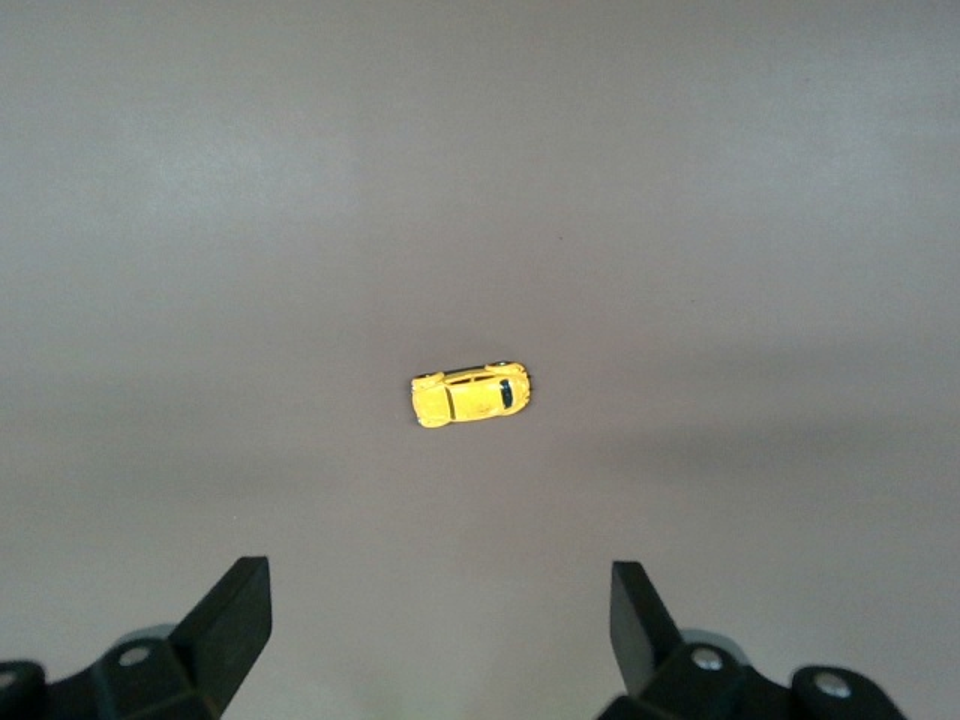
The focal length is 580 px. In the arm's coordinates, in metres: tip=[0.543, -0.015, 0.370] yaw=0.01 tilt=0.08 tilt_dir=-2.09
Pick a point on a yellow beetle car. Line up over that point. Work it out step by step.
Yellow beetle car: at (488, 390)
Where the gripper would land: (484, 352)
Gap right in the image ~ 0.004 m
Gap up in the image ~ -0.027 m
Image right, in the arm's axes = (cos(yaw), sin(yaw)) = (cos(0.01), sin(0.01)) = (1.000, 0.010)
Image up, in the arm's axes = (-sin(yaw), cos(yaw)) = (-0.010, 1.000)
Move = gap right * image right + gap up * image up = 0.004 * (1.000, 0.010) + (-0.027) * (-0.010, 1.000) = (0.004, -0.027) m
Goal = tip + move = (0.543, -0.015) + (0.004, -0.027) = (0.547, -0.042) m
Distance to move = sqrt(0.004**2 + (-0.027)**2) = 0.027 m
Already lined up (within 0.02 m)? 0.027 >= 0.02, so no
